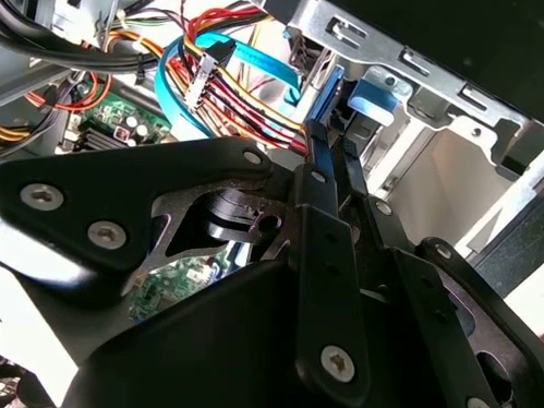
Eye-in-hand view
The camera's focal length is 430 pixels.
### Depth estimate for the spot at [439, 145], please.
28.7cm

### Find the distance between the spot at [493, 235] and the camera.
15.5cm

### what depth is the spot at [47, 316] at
6.8cm

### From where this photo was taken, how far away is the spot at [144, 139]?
33.5cm

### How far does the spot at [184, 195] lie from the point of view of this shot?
9.2cm

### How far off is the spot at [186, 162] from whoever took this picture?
9.7cm

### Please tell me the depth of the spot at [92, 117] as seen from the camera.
33.8cm

